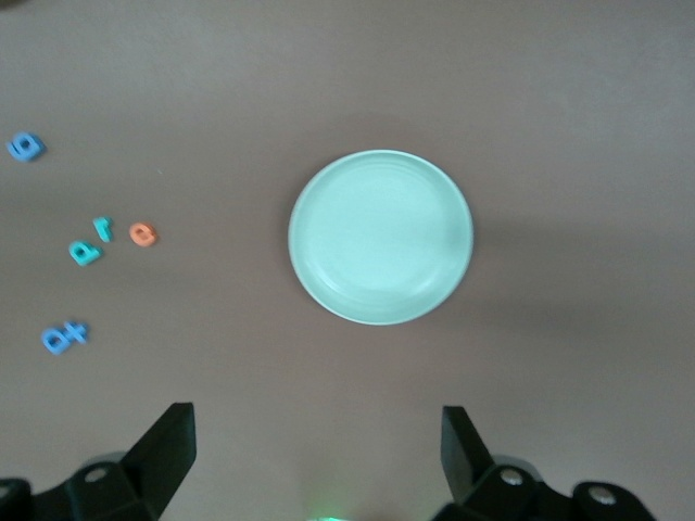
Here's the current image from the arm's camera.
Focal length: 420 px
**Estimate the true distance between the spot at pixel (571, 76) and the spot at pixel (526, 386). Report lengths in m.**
0.370

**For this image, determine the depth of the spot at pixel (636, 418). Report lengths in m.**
0.553

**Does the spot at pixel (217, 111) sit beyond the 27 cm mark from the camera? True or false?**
true

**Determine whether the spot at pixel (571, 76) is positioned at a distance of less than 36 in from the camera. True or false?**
true

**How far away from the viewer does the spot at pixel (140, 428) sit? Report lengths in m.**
0.585

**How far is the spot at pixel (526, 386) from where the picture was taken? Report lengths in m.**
0.542

